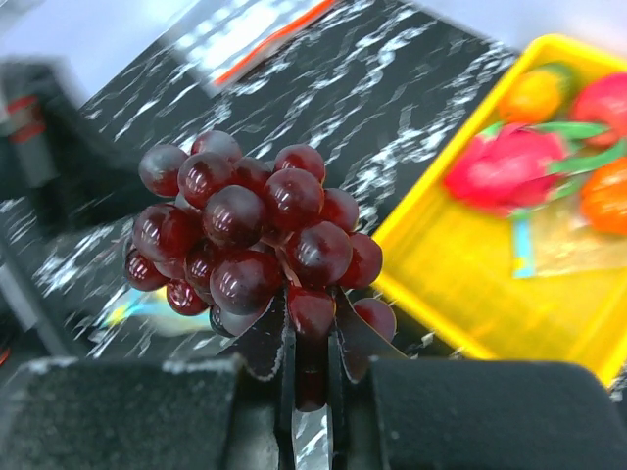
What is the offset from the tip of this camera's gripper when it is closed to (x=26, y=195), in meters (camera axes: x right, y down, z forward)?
(-0.166, -0.045, 0.069)

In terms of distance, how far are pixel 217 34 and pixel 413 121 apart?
1.267 feet

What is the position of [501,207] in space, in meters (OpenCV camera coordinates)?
(0.193, -0.034, 0.401)

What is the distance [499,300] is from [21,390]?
45.4 cm

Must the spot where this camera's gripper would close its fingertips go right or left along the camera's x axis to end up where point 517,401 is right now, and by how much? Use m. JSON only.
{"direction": "right", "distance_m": 0.018}

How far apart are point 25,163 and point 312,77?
0.461m

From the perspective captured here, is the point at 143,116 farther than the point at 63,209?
Yes

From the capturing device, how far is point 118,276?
1.764 feet

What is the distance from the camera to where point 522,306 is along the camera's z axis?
1.361ft

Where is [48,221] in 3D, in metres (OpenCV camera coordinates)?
(-0.168, -0.011, 0.237)

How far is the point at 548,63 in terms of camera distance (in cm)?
44.7

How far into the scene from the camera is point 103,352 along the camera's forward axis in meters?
0.501

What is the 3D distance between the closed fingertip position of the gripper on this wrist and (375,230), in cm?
34.3

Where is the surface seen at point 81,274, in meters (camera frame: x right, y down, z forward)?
(-0.342, 0.051, 0.551)

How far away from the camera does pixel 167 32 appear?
69.3cm

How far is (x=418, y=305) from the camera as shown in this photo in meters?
0.382

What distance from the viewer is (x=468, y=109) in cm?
51.5

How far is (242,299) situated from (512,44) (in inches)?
22.98

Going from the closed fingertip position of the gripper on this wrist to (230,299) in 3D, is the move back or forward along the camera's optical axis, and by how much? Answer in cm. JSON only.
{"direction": "back", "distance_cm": 2.7}

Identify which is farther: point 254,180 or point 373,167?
point 373,167

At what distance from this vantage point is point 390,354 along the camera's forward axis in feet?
0.258

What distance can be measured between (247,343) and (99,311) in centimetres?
52.8

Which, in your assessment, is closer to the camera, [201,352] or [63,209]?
[63,209]

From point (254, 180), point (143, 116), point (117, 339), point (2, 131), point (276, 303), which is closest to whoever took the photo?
point (276, 303)

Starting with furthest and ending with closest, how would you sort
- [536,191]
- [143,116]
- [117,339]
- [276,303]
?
[143,116]
[117,339]
[536,191]
[276,303]

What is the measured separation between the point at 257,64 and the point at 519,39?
389 mm

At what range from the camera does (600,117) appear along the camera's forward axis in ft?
1.344
